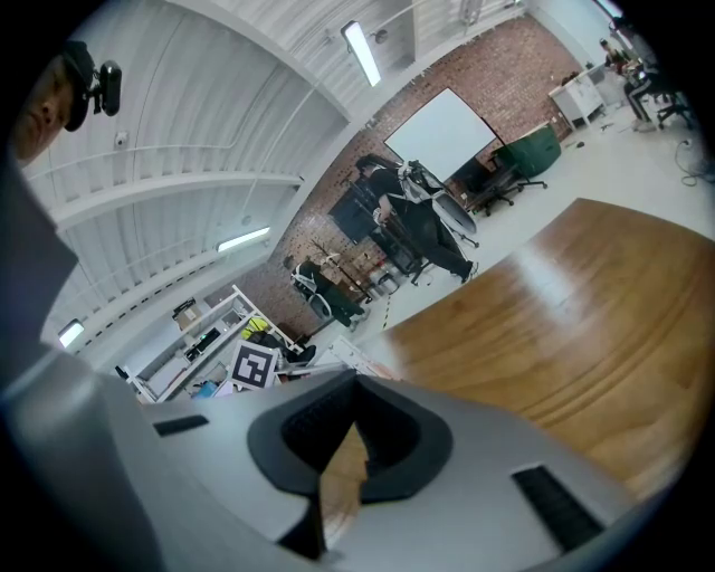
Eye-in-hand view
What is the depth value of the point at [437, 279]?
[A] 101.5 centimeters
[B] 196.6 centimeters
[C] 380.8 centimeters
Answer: [B] 196.6 centimeters
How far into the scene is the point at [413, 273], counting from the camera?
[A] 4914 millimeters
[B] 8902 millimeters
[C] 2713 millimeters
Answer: [C] 2713 millimeters
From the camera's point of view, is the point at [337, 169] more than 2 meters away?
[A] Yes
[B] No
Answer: [A] Yes
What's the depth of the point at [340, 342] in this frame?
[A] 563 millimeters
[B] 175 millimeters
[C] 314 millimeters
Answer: [C] 314 millimeters
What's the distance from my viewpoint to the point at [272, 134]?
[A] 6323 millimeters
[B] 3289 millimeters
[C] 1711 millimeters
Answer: [C] 1711 millimeters
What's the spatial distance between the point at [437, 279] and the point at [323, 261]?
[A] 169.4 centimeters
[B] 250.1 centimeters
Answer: [B] 250.1 centimeters
